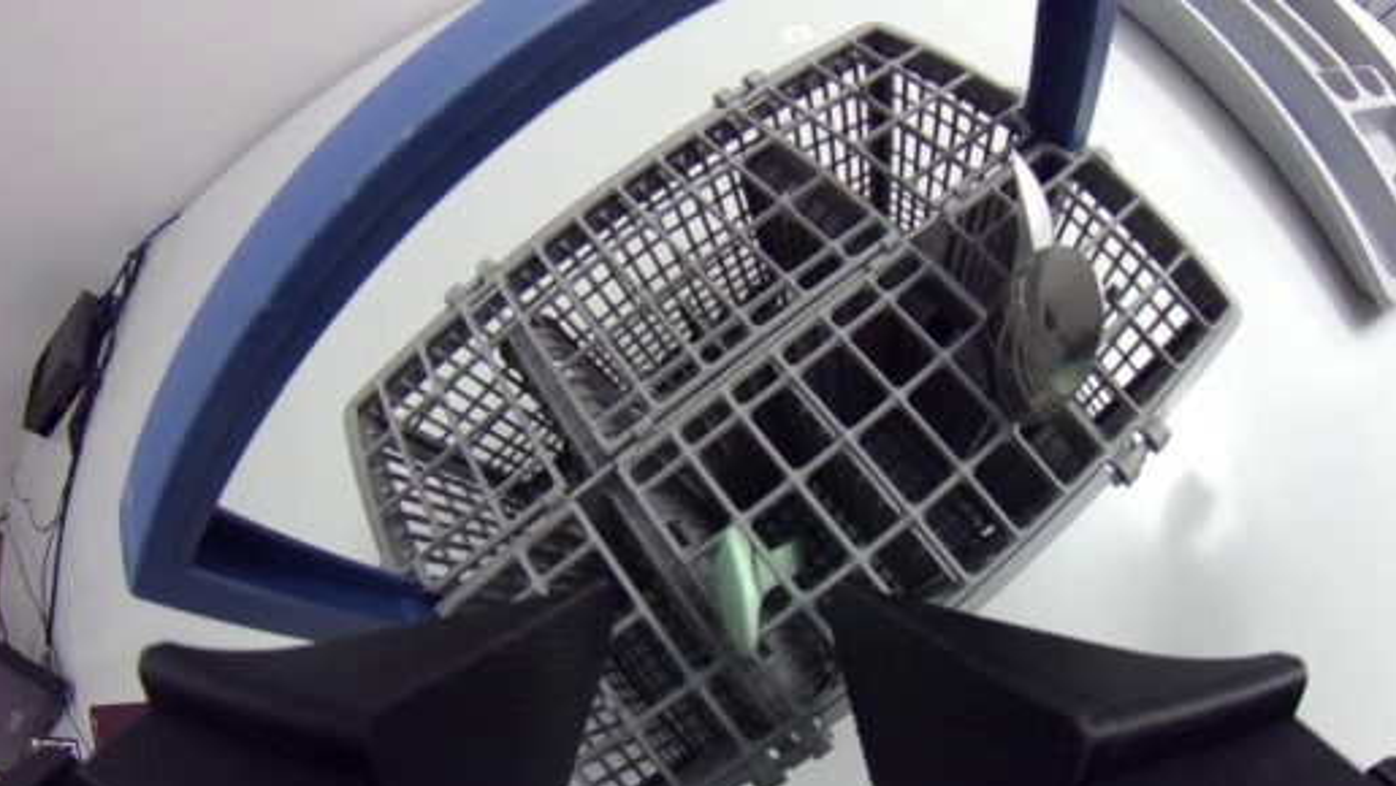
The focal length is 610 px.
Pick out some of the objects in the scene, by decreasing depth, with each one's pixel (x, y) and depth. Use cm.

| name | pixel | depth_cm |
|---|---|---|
| blue plastic frame | [1072, 36] | 10.3 |
| blue plastic frame | [500, 63] | 4.6 |

